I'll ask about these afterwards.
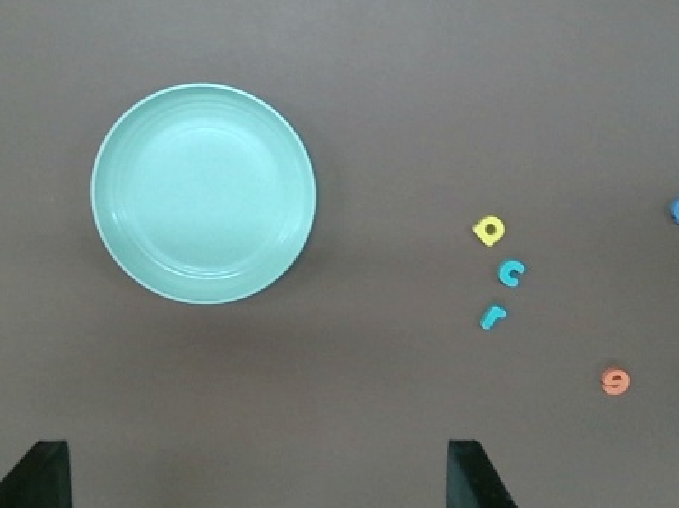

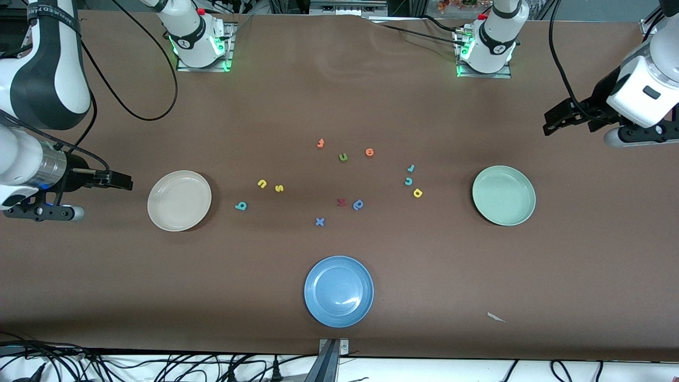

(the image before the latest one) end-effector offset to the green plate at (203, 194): left by 8 centimeters, up by 4 centimeters, forward by 43 centimeters
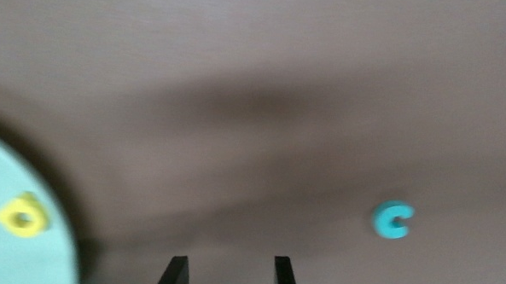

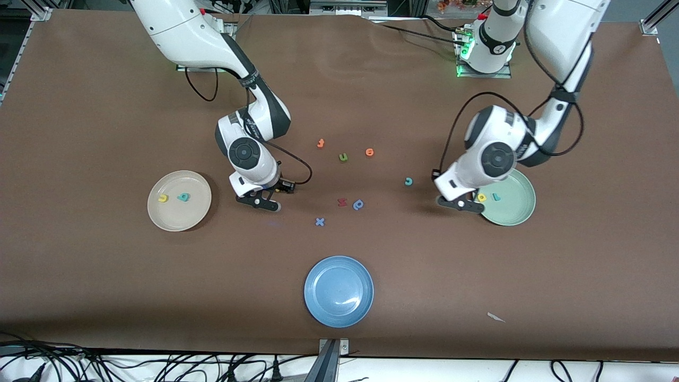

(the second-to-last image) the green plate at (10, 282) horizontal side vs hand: left
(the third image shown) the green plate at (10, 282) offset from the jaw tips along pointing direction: 5 centimeters
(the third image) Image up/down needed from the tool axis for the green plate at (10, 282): down
